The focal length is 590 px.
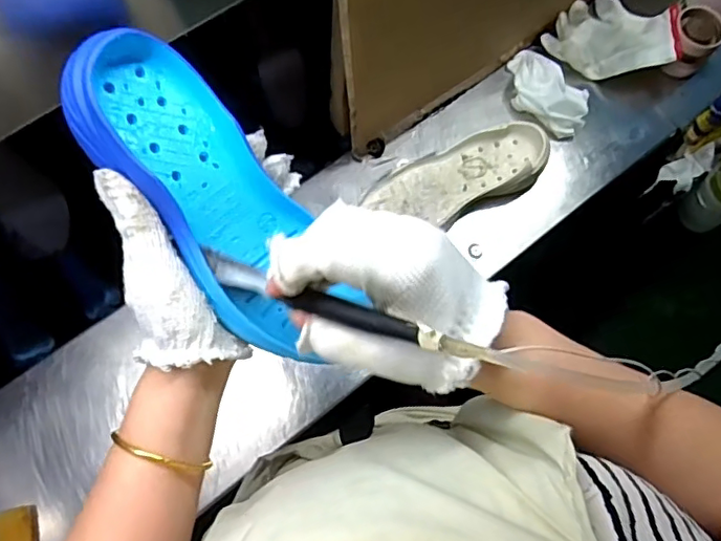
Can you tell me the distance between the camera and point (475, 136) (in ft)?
2.372

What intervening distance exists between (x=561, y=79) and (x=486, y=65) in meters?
0.099

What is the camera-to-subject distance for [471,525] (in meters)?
0.245

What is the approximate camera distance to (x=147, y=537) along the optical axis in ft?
1.084

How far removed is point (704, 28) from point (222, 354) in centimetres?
76.1

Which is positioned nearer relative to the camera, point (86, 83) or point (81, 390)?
point (86, 83)

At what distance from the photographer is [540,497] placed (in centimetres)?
25.4

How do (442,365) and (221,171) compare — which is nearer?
(442,365)

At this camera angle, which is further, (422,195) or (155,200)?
(422,195)

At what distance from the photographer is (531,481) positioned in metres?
0.265

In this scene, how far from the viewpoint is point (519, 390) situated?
0.316m

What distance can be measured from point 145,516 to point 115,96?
0.237 meters

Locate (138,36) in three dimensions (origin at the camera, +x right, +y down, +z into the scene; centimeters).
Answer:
(-12.7, -13.4, 34.5)

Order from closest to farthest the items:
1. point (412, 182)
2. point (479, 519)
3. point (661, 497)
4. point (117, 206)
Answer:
point (479, 519) < point (661, 497) < point (117, 206) < point (412, 182)

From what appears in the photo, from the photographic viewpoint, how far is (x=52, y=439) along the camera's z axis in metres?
0.643

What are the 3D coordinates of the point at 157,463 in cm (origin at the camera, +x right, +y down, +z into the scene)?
(-11.5, 11.0, 34.2)

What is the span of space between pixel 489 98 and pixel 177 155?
53.4cm

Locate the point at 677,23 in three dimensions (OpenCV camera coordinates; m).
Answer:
(0.415, -0.323, 0.742)

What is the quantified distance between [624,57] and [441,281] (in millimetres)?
645

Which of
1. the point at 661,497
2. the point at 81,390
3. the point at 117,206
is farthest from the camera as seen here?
the point at 81,390

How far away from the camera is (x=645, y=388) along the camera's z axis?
1.032 feet

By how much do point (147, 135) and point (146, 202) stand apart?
4.2 centimetres

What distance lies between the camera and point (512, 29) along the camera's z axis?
0.734 metres
